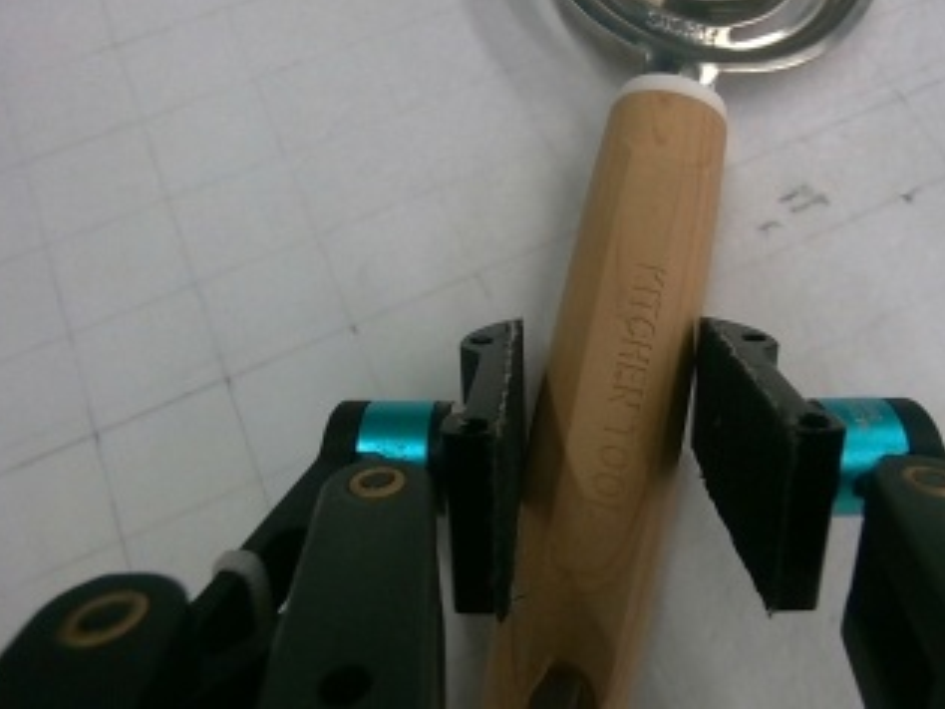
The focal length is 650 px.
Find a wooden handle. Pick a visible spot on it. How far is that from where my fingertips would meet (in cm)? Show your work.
Where the fingertips would meet: at (594, 399), depth ≈ 11.2 cm
Wooden handle: at (608, 429), depth ≈ 8.4 cm
Ahead = object depth - fingertip depth = 8.4 - 11.2 = -2.8 cm
Right of the fingertips ≈ 0.0 cm
Down from the fingertips ≈ 0.2 cm
Straight-line distance = √(ahead² + right² + down²) = √((-2.8)² + 0.0² + 0.2²) = 2.8 cm
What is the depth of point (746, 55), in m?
0.13
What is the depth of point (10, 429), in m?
0.11
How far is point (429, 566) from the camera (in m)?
0.05
